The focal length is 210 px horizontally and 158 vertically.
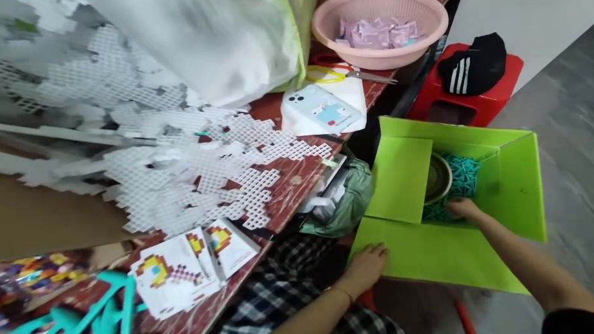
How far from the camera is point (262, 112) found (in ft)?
1.50

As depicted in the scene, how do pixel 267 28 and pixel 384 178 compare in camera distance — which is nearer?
pixel 267 28

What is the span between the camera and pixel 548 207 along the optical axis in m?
0.60

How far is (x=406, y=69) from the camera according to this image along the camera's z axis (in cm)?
88.0

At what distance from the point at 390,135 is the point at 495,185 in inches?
16.84

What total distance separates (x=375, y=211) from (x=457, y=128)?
395 millimetres

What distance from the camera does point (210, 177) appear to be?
41.7cm

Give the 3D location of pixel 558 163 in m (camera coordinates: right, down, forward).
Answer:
(1.171, 0.014, 0.590)

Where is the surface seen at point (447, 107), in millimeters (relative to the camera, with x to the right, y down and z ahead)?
(753, -410, 869)

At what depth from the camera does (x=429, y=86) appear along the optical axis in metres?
0.52

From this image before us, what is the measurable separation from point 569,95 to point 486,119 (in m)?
0.76

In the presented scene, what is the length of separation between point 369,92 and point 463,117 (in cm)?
86.1

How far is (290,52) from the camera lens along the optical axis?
321 millimetres

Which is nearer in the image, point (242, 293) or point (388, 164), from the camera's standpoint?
point (242, 293)

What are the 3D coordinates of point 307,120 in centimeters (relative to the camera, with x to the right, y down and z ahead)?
(1.6, -11.3, 40.1)

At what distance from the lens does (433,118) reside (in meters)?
0.95

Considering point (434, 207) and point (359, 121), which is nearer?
point (359, 121)

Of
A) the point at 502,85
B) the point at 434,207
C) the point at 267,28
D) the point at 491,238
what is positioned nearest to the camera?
the point at 267,28

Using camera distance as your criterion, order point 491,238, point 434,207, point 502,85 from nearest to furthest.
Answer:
point 491,238
point 502,85
point 434,207

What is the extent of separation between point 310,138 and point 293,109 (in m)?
0.09

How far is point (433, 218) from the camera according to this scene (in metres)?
0.72

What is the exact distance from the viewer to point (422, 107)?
610 mm

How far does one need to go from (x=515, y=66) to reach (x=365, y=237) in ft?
2.65
